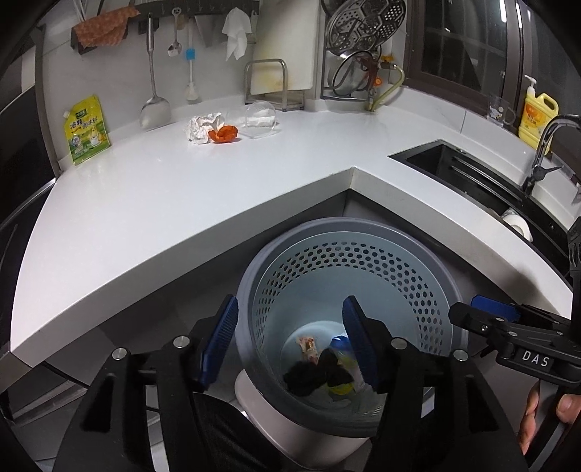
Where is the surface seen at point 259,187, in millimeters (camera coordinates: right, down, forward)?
(-34, -60, 234)

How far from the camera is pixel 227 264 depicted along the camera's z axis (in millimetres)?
239

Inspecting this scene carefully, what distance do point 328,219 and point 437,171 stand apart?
0.523 metres

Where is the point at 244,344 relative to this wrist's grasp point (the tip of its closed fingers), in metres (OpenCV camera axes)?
(-0.041, 0.055, 0.050)

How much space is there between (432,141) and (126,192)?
72.1 cm

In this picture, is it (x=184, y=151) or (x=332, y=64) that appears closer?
(x=184, y=151)

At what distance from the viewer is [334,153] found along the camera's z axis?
1.054 feet

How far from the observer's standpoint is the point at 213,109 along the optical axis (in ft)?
2.034

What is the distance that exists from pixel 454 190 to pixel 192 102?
739mm

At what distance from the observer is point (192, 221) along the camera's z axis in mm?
189

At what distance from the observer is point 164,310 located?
204 millimetres

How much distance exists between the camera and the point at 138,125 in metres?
0.480

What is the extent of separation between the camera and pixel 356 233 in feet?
1.006

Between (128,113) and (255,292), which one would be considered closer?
(255,292)

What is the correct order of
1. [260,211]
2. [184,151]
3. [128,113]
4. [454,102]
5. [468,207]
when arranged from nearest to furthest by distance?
[260,211] → [468,207] → [184,151] → [128,113] → [454,102]

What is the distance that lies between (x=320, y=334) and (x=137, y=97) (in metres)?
0.788

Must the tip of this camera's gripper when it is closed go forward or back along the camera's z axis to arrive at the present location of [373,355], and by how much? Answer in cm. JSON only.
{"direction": "back", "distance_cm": 5.9}

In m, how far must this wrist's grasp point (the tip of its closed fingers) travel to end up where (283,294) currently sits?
0.201

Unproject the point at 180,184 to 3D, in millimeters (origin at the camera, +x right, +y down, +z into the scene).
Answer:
(-134, -72, 241)

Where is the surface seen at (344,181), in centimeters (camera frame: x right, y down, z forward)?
(7.3, -8.5, 29.1)

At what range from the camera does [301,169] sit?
0.271 metres

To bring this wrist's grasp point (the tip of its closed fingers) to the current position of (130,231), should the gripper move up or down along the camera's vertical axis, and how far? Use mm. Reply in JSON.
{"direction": "up", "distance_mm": 46}

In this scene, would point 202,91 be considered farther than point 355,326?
Yes

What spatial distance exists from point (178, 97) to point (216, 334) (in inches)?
28.81

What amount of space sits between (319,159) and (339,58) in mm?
444

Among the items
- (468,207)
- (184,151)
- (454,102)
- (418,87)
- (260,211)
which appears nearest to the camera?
(260,211)

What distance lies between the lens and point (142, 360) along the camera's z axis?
0.063m
